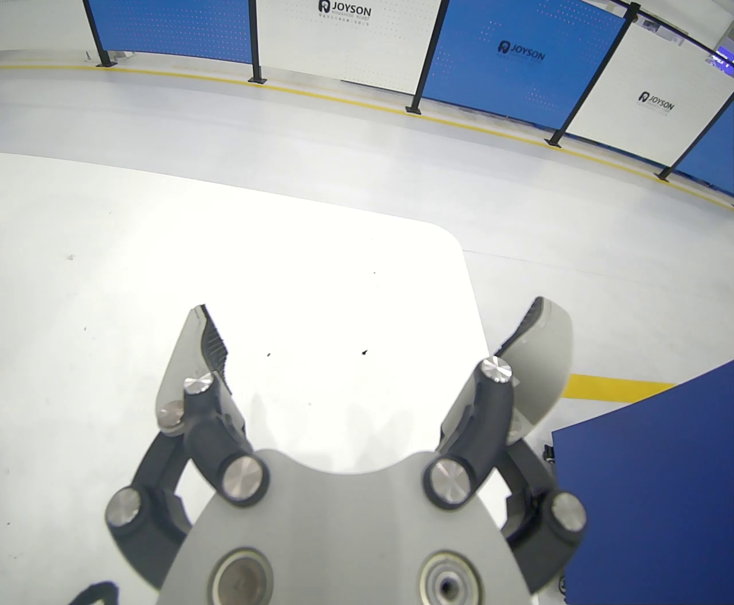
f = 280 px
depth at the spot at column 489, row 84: 2.2 meters
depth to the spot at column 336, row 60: 2.1 meters
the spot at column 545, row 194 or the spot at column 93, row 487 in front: the spot at column 93, row 487
